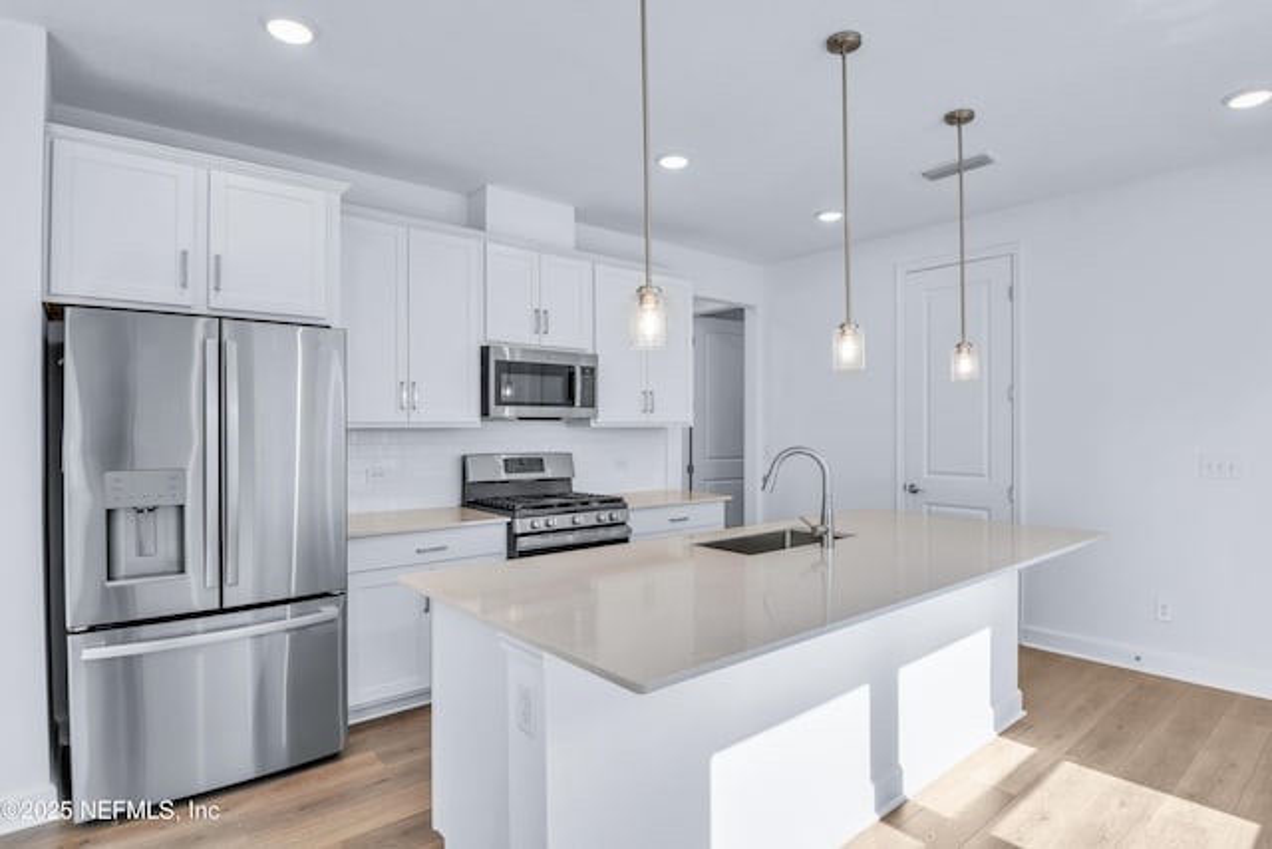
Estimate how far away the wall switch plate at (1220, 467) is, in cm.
354.9
